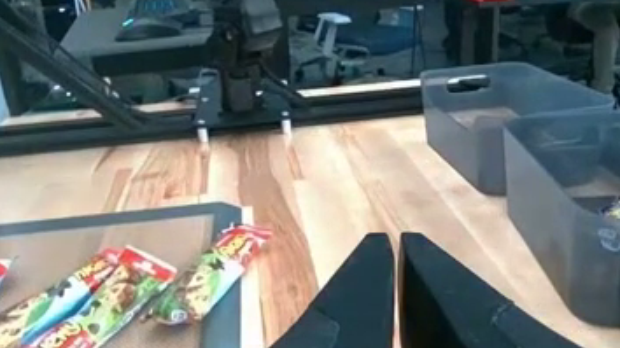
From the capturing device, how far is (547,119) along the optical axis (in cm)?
49.7

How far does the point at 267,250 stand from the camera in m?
0.473

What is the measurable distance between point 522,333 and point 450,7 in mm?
3171

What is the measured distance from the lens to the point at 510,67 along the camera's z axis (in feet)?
2.196

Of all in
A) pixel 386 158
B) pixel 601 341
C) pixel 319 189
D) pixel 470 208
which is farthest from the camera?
pixel 386 158

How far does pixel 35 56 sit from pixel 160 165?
0.206 meters

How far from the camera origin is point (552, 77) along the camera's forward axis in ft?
1.962

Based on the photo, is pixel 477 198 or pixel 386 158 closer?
pixel 477 198

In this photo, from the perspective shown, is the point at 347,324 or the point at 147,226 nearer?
the point at 347,324

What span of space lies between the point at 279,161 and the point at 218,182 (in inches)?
3.11

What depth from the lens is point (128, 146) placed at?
29.13 inches

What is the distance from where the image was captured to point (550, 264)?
0.395 m

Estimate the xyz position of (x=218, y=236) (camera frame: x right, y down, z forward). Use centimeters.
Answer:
(-7.9, 5.5, 50.1)

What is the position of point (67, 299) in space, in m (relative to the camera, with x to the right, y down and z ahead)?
(-0.168, 0.087, 0.404)

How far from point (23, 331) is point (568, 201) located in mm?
360

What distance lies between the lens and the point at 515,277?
40.9cm

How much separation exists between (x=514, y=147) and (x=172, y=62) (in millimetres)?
817

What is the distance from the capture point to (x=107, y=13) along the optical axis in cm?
149.5

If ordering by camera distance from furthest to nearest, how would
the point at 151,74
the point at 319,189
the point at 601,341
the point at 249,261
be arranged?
the point at 151,74
the point at 319,189
the point at 249,261
the point at 601,341

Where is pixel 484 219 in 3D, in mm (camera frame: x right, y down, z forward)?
(154, 40, 494)

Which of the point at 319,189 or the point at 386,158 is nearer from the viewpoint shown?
the point at 319,189

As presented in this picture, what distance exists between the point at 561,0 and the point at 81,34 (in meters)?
2.023

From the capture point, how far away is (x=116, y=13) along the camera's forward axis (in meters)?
1.470
